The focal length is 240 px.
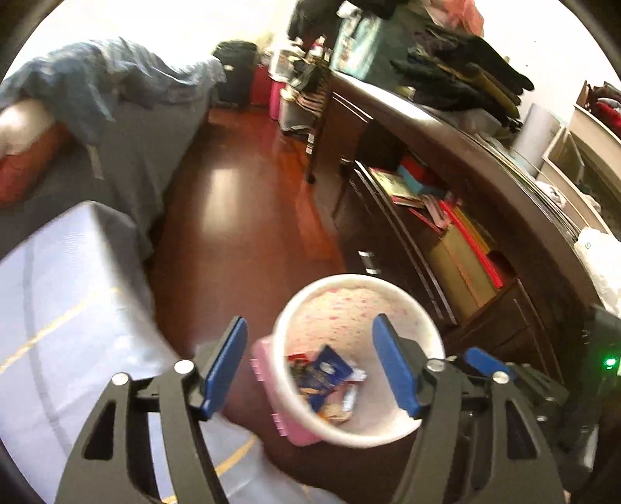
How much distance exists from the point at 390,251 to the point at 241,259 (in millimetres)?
518

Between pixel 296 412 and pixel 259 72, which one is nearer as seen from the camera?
pixel 296 412

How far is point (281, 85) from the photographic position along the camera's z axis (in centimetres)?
166.5

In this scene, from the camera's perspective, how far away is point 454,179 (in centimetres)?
37.5

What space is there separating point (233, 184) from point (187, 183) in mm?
241

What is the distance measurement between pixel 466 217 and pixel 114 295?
589 millimetres

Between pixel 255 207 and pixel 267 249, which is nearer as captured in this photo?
pixel 267 249

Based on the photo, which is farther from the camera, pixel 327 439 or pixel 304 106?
pixel 304 106

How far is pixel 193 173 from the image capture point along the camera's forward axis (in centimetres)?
111.2

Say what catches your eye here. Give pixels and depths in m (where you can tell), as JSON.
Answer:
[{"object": "blue snack bag", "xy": [324, 370], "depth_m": 0.391}, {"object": "pale blue sheet", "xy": [58, 310]}]

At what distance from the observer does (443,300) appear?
42.2 cm

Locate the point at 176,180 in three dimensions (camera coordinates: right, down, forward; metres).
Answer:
(-0.691, -0.396, 1.039)

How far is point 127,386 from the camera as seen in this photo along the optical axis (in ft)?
0.179

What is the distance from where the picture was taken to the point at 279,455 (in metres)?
0.443

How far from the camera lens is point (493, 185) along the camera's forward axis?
0.945 ft

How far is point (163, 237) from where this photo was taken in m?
0.799

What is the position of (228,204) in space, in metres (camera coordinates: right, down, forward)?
(-0.375, -0.245, 1.020)

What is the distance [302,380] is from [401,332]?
0.616 ft
